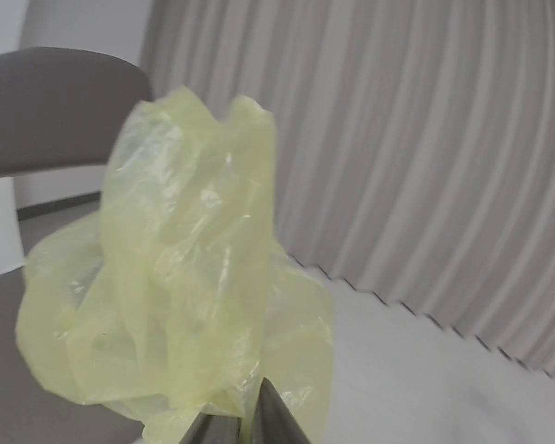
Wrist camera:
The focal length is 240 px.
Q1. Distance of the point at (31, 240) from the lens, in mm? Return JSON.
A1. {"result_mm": 918}

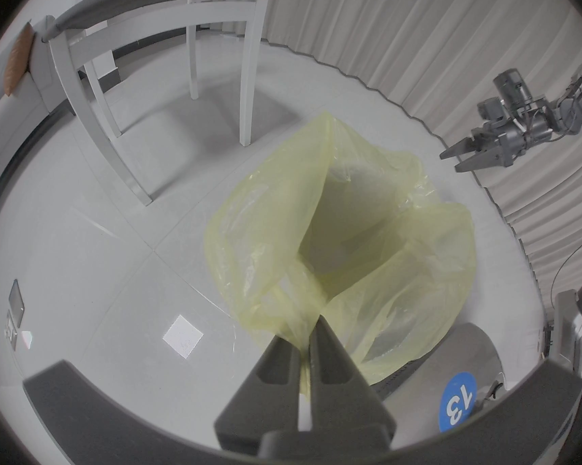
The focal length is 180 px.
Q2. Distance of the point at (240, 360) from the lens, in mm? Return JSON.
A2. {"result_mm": 314}

